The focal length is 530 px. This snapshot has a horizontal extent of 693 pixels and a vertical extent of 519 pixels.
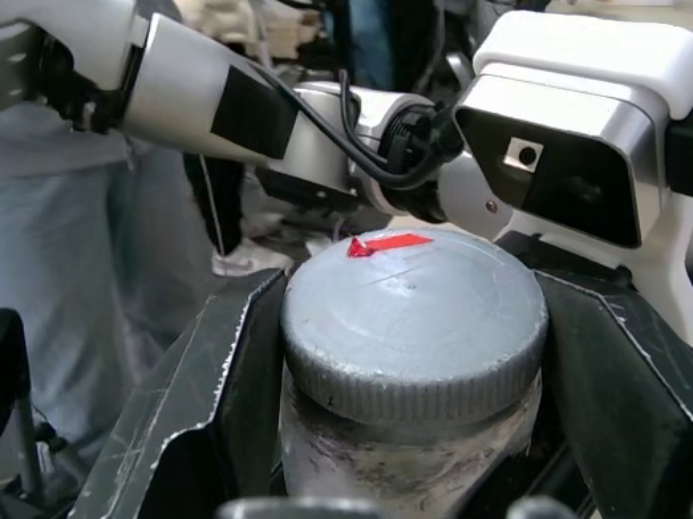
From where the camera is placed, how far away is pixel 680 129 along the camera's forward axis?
9.7 cm

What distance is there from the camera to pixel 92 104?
25.2 cm

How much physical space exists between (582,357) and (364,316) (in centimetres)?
3.4

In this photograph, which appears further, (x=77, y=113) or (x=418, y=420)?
(x=77, y=113)

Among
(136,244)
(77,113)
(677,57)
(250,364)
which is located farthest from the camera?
(136,244)

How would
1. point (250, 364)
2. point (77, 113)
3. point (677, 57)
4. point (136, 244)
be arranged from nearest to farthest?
point (250, 364) → point (677, 57) → point (77, 113) → point (136, 244)

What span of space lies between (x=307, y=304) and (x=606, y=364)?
4.7 centimetres

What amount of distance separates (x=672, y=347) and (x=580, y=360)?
0.016 metres

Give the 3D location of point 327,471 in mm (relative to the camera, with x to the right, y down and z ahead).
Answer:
(-3, 37, 91)

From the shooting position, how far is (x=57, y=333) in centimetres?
83.6

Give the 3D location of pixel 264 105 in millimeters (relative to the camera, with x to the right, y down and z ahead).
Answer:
(-44, -85, 285)

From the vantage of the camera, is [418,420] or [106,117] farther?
[106,117]

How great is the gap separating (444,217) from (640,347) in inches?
8.81

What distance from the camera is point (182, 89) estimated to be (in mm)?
260

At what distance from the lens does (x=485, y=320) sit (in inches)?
3.29

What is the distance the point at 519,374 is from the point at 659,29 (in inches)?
3.11

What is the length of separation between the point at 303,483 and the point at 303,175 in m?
0.224

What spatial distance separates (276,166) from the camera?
0.302 m

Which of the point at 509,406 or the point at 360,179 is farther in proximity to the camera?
the point at 360,179

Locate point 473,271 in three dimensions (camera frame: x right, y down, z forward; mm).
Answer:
(23, 2, 94)

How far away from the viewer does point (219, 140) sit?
11.08 inches

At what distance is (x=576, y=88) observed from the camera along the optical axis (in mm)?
103

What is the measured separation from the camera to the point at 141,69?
24.9 cm
